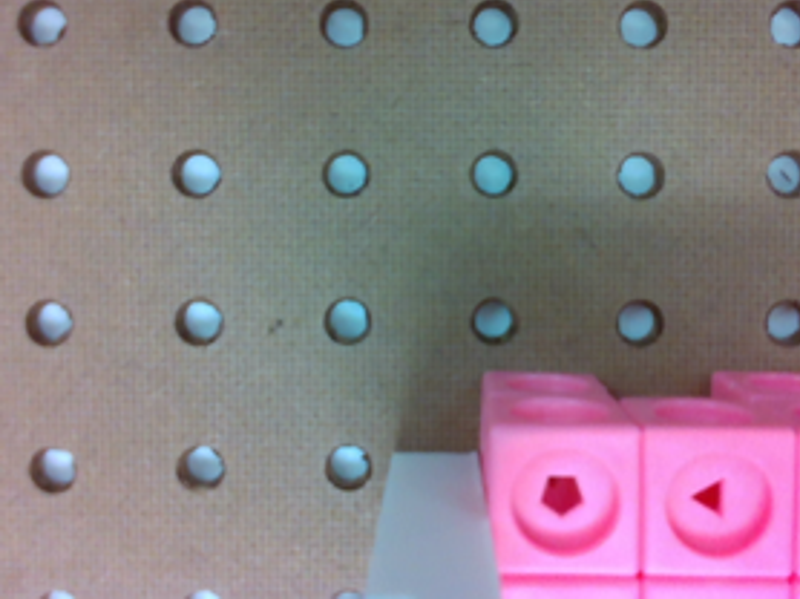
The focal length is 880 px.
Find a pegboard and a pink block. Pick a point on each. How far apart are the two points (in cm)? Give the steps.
Pegboard: at (116, 99), depth ≈ 15.0 cm
Pink block: at (717, 462), depth ≈ 11.4 cm
Difference in the image plane ≈ 10.5 cm
Depth difference = 15.0 − 11.4 = 3.6 cm
Distance = √(difference in the image plane² + depth difference²) = √(10.5² + 3.6²) = 11.1 cm
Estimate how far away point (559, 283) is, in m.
0.152
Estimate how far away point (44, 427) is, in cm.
15.2
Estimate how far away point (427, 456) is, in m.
0.150
